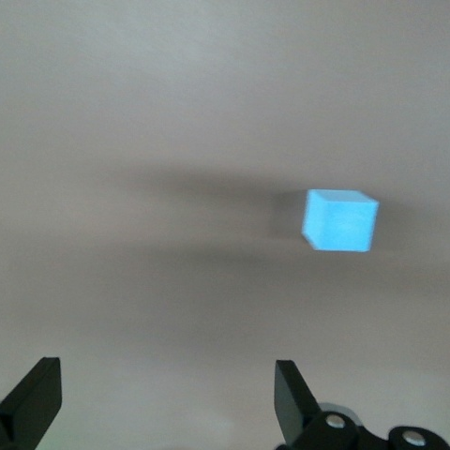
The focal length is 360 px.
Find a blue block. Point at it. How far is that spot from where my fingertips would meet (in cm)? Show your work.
Where the fingertips would meet: pixel (169, 366), depth ≈ 16.4 cm
Blue block: pixel (337, 224), depth ≈ 38.4 cm
Ahead = object depth - fingertip depth = 38.4 - 16.4 = 22.0 cm
Right of the fingertips ≈ 16.4 cm
Down from the fingertips ≈ -6.7 cm
Straight-line distance = √(ahead² + right² + down²) = √(22.0² + 16.4² + (-6.7)²) = 28.2 cm
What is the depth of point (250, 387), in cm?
55.9
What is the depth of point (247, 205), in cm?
46.4
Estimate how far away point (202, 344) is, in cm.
53.5
